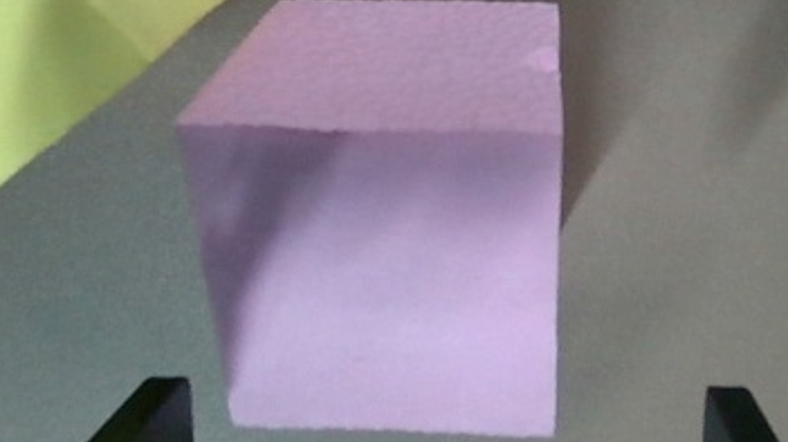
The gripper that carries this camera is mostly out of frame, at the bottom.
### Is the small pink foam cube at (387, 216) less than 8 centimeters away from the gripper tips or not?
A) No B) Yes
B

